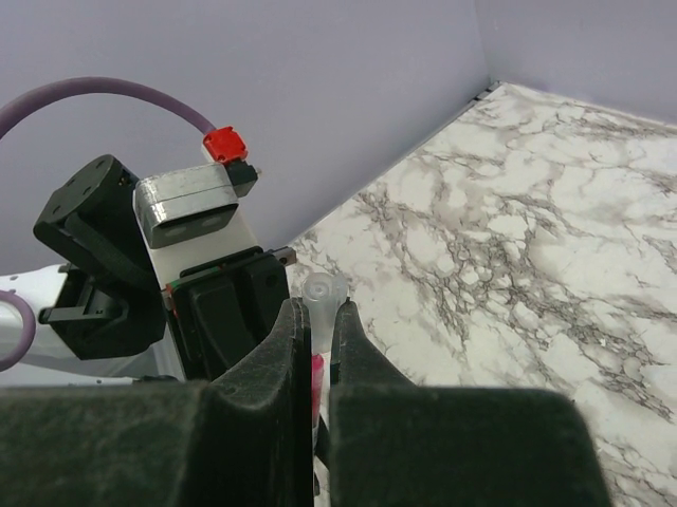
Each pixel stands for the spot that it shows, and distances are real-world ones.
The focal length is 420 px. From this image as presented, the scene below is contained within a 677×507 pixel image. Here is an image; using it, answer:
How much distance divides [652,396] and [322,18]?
2.111 ft

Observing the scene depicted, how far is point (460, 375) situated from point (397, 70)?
53.7 cm

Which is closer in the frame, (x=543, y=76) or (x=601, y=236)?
(x=601, y=236)

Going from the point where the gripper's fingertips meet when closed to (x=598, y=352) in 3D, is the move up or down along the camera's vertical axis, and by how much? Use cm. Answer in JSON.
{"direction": "down", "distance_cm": 8.3}

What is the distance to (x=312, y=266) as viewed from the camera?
0.703 m

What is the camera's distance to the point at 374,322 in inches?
22.92

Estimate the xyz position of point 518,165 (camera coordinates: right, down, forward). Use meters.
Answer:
(0.278, -0.143, 0.648)

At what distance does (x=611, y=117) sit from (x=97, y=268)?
71.2cm

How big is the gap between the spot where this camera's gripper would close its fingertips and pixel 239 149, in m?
0.112

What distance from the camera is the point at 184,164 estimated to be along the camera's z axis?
2.117 feet

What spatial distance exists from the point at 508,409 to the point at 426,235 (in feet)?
2.038

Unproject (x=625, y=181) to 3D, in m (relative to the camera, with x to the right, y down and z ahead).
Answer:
(0.381, -0.101, 0.551)

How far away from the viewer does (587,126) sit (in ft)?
2.091

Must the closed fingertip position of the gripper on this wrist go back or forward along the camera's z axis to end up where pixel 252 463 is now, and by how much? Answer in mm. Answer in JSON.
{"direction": "back", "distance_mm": 94}

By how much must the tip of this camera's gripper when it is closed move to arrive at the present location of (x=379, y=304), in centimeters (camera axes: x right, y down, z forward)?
(6.0, 5.0, 44.9)

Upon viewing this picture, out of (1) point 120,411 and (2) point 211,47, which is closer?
(1) point 120,411

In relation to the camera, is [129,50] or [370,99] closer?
[129,50]

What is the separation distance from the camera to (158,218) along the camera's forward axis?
18.4 cm

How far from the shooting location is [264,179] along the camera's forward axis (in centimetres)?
72.3

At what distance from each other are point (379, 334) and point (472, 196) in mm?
265

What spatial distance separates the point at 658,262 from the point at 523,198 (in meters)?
0.191

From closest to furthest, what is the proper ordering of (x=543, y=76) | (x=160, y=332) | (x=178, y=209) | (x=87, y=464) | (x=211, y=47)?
(x=87, y=464) → (x=178, y=209) → (x=160, y=332) → (x=211, y=47) → (x=543, y=76)

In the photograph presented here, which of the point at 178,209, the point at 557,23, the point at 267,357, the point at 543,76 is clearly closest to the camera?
the point at 267,357

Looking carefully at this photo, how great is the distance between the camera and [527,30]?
690mm

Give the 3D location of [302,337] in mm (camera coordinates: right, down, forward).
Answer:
(-10, 21, 106)

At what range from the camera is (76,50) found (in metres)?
0.509

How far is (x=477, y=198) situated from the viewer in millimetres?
642
